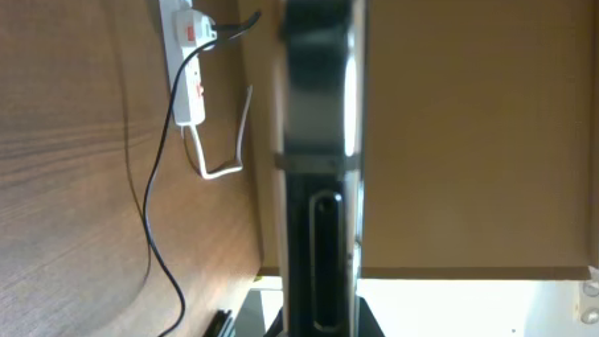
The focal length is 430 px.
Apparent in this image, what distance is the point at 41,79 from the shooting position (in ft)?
1.180

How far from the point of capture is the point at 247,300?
3.022 ft

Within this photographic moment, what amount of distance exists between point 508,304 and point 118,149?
3.035m

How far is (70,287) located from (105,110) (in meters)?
0.171

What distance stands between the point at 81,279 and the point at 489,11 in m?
0.856

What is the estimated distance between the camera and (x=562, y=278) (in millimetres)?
940

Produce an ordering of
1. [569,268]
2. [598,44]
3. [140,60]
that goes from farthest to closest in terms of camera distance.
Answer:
[569,268] > [598,44] > [140,60]

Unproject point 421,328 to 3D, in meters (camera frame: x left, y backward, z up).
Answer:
(-0.860, -2.966, -1.128)

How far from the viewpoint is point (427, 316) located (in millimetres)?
2938

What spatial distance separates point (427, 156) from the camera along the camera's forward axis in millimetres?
937

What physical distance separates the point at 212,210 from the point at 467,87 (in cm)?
58.1

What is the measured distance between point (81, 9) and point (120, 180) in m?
0.170

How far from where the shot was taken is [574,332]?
2.814 meters

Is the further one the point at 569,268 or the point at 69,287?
the point at 569,268

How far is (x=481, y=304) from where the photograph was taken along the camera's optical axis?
2.864 m

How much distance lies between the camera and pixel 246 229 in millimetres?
941

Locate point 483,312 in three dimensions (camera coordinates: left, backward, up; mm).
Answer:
(-1276, -2878, -1000)

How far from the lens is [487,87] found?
34.83 inches

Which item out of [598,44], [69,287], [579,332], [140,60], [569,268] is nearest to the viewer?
[69,287]

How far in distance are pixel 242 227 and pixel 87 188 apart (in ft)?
1.714

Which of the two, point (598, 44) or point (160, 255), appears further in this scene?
point (598, 44)

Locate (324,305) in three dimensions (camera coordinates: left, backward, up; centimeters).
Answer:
(-0.4, -6.2, -2.0)

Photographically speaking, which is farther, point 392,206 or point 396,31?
point 392,206
